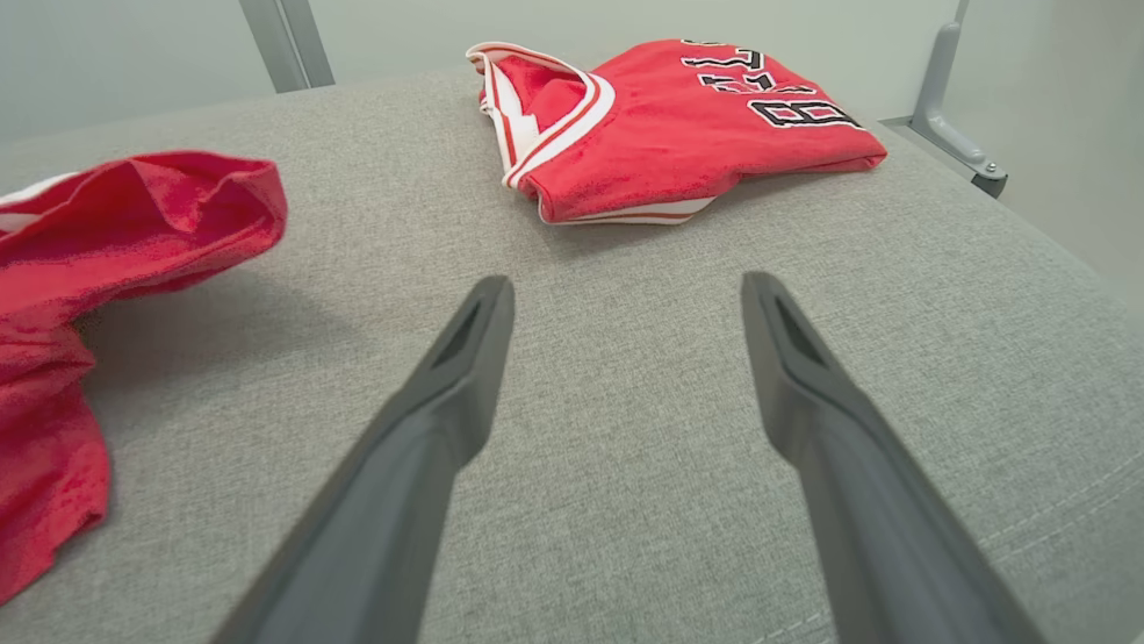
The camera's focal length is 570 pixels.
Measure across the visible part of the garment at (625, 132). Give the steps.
Actual span ≈ 21.3 cm
Opposite edges: (496, 135), (863, 128)
Span in pixels = sqrt((863 - 496)^2 + (135 - 128)^2) = 367 px
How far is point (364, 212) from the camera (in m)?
0.297
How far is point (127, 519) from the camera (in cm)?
18.4
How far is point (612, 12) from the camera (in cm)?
75.5
